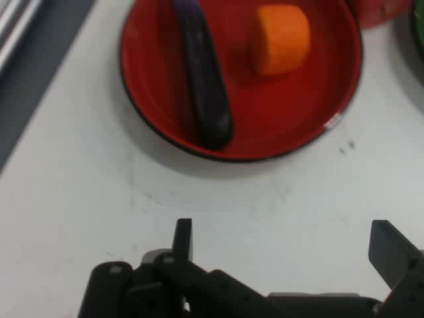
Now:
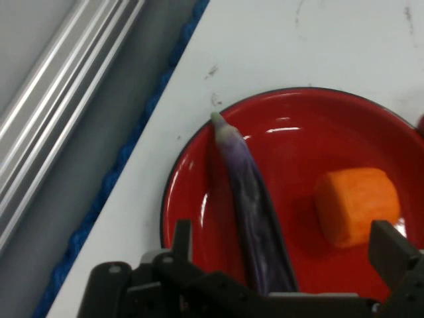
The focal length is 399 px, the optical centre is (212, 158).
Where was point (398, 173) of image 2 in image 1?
[317, 26]
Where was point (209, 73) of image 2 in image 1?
out of view
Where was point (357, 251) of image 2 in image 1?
[279, 83]
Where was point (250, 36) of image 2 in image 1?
out of view
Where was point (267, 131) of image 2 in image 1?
out of view
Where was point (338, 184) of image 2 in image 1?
[264, 17]
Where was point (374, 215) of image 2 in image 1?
[289, 40]
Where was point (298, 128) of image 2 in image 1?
out of view
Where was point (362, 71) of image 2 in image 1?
out of view
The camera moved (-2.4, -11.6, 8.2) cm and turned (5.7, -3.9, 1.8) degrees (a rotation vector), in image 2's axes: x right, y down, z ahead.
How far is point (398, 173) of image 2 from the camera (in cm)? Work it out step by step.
In image 1: (317, 26)
Lens distortion: small
With the camera's turn undone = (317, 26) rotated by (-5.7, 3.9, -1.8) degrees = (340, 63)
Shift in y = 63 - 173 = -110 px
Pixels from centre = 63 - 158 = -95 px
Depth = (focal length · move down - pixels from centre · move ahead) / shift = (399 · (-11.6) - (-95) · 8.2) / (-110) = (-4628.4 - (-779)) / (-110) = -3849.4 / (-110) = 35.0 cm
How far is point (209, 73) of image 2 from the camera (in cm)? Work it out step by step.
In image 1: out of view, so can't triangulate
Depth ≈ 43.1 cm
